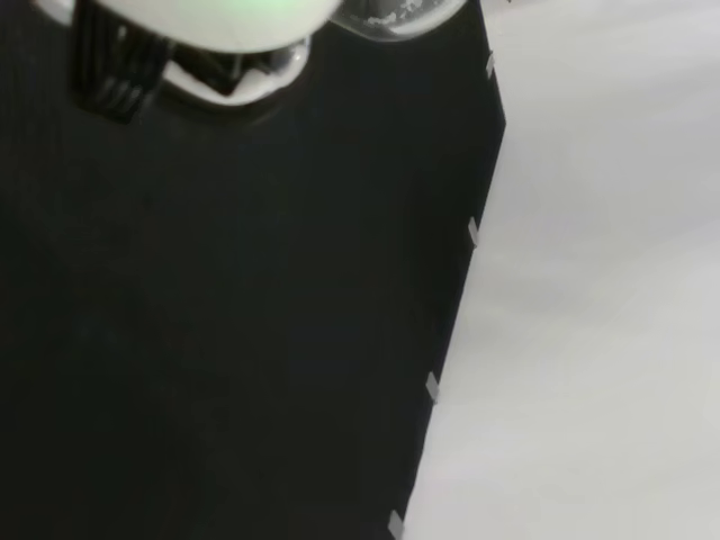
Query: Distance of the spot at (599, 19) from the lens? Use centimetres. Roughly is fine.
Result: Around 117 centimetres
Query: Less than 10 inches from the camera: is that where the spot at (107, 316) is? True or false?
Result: False
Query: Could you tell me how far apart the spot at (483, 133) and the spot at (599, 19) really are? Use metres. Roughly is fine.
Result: Around 0.36 metres
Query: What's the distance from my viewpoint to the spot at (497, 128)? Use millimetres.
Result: Around 1069 millimetres
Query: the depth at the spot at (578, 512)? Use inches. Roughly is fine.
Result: Around 27 inches
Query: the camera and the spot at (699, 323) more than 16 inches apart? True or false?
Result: True
